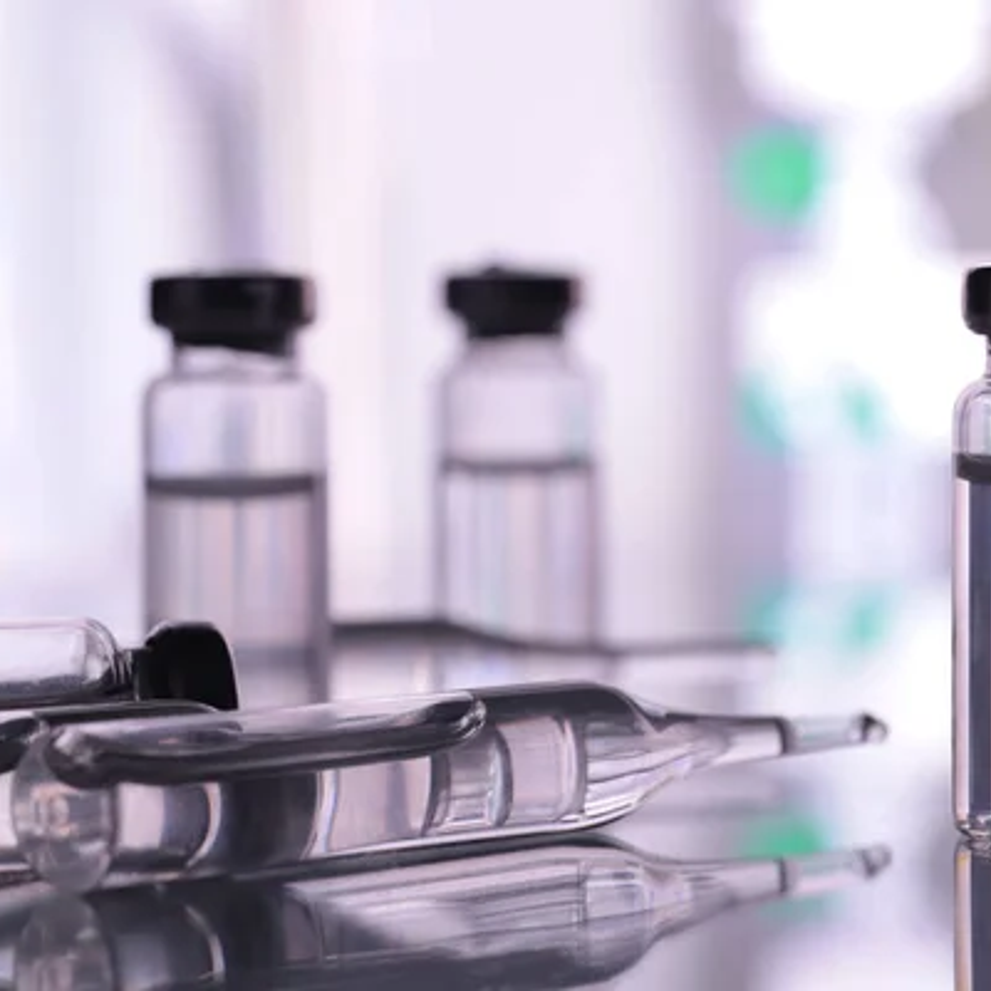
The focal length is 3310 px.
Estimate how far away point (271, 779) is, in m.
0.195
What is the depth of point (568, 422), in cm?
32.8
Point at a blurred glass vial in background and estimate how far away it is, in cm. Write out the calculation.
Position in the image: (239, 476)
Edges: (224, 273), (263, 704)
Apparent span = √((263 - 224)² + (704 - 273)²) = 433 px
True span ≈ 3.5 cm
Distance = focal length · true span / apparent span = 3310 · 3.5 / 433 = 26.8 cm
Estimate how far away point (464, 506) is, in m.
0.320
